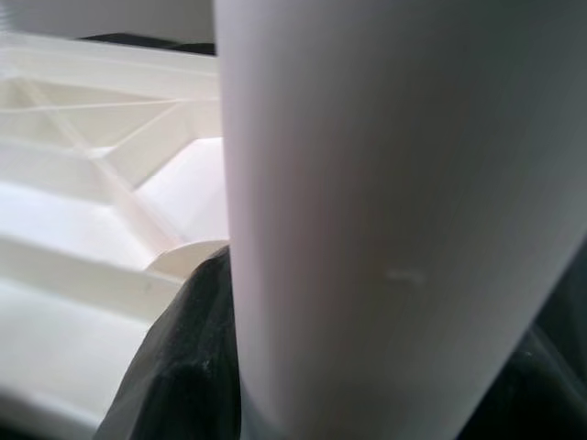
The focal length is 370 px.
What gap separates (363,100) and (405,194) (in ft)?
0.04

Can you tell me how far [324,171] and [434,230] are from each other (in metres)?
0.02

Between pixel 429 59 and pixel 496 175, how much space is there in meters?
0.02

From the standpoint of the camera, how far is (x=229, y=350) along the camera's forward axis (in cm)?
6.0

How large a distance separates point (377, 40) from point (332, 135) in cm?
1.1

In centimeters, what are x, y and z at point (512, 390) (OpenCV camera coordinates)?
(3.5, 2.8, 5.9)

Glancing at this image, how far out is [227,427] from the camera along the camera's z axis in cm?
6.1

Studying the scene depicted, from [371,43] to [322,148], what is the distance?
1.3 centimetres

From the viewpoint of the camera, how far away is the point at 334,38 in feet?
0.14

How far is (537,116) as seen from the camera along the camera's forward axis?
4.4 centimetres

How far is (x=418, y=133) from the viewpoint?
0.04m

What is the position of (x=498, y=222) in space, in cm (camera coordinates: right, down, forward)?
(2.7, 0.1, 5.0)

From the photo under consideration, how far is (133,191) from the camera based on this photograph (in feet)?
0.65

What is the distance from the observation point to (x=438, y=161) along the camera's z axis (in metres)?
0.04

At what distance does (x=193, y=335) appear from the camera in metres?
0.06

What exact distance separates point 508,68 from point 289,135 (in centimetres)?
2.6

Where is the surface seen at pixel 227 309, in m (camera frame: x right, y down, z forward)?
(-0.011, 0.016, 0.063)

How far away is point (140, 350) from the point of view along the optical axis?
0.207 feet
